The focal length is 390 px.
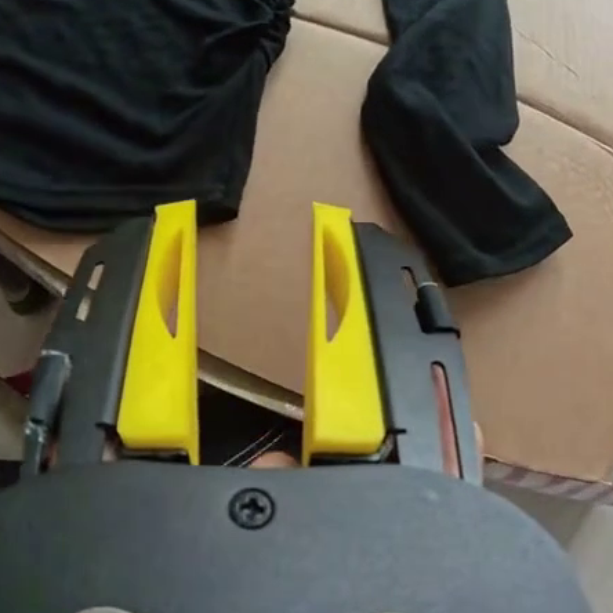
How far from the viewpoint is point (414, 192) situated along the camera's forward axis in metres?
0.26

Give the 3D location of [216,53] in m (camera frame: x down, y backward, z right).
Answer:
(-0.209, -0.269, -0.073)

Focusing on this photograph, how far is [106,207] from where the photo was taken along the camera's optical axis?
0.848 feet

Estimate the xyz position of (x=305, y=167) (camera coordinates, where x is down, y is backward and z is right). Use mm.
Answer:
(-101, -272, 1)

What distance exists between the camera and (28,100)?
25.7cm

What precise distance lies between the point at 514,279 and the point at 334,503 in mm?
271

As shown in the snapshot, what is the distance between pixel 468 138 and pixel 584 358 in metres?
0.20

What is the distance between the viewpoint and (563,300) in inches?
10.85

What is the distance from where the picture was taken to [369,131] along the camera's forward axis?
0.868 feet

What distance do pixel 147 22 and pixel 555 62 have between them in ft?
1.33

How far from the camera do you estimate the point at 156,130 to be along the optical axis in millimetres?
260

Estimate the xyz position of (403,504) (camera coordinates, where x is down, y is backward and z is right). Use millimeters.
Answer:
(30, -55, 15)

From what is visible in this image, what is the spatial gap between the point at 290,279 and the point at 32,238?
0.694 feet

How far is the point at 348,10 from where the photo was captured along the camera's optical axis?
0.929 ft

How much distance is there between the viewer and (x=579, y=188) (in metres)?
0.28

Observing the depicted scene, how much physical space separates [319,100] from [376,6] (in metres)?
0.13

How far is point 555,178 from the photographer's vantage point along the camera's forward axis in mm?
281

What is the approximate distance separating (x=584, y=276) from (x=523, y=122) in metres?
0.14
